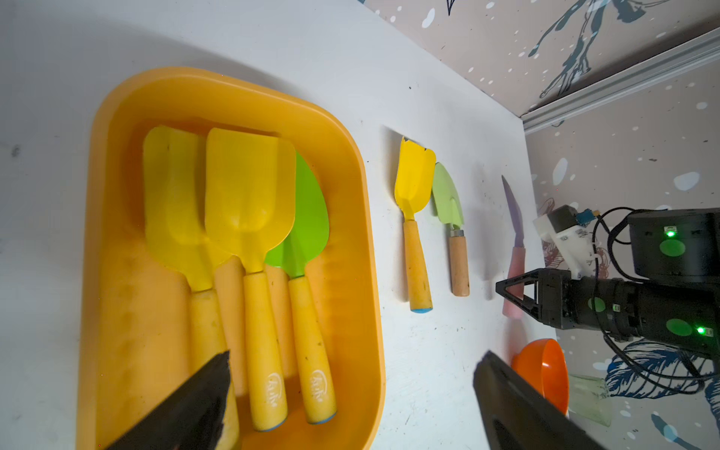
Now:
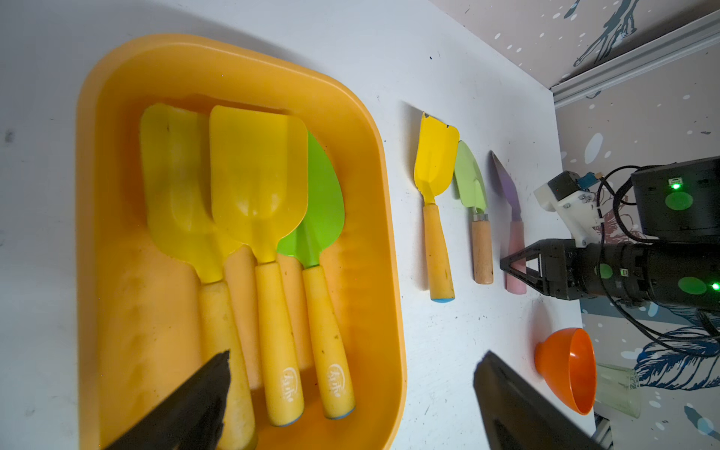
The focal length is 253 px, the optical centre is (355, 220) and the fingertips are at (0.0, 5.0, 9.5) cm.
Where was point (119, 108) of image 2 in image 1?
[126, 131]
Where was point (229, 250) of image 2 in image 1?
[219, 260]
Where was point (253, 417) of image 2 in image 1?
[238, 422]
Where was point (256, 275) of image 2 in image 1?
[244, 284]
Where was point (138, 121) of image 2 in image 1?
[142, 141]
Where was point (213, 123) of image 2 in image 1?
[209, 144]
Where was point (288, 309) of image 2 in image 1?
[274, 318]
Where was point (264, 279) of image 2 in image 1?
[251, 288]
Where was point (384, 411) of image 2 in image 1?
[364, 416]
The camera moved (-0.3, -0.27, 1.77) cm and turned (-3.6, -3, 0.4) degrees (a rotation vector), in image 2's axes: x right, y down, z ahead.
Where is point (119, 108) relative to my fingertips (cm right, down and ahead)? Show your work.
In image 1: (126, 131)
Lens distortion: small
Without the rotation = (126, 131) rotated by (3.6, 3, -0.4) degrees = (143, 119)
Shift in x = 143 - 119 = 24 px
Pixels from centre = 143 - 355 = -212 px
Depth = (focal length * move right - pixels from centre * move ahead) / shift = (253 * (-0.3) - (-212) * 1.77) / 24 = (-75.9 - (-375.24)) / 24 = 299.34 / 24 = 12.5 cm
Right of the camera ~ -11.8 cm
Down from the camera ~ -5.2 cm
From the fingertips = (right, down, depth) - fingertips = (-11.8, -5.2, 12.5) - (0.0, 5.0, 9.5) = (-11.8, -10.2, 3.0) cm
Would the fingertips close on that exact spot? no
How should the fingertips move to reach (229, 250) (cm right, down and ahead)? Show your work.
In image 1: (219, 260)
Lens distortion: small
Without the rotation = (219, 260) rotated by (3.6, 3, -0.4) degrees = (237, 244)
Shift in x = 237 - 229 = 8 px, too small to triangulate
Estimated depth ~ 17.6 cm
Right of the camera = (x - centre x) * depth / focal length = (229 - 355) * 17.6 / 253 = -8.8 cm
Down from the camera = (y - centre y) * depth / focal length = (250 - 220) * 17.6 / 253 = 2.1 cm
From the fingertips = (right, down, depth) - fingertips = (-8.8, 2.1, 17.6) - (0.0, 5.0, 9.5) = (-8.8, -2.9, 8.1) cm
Would the fingertips close on that exact spot? no
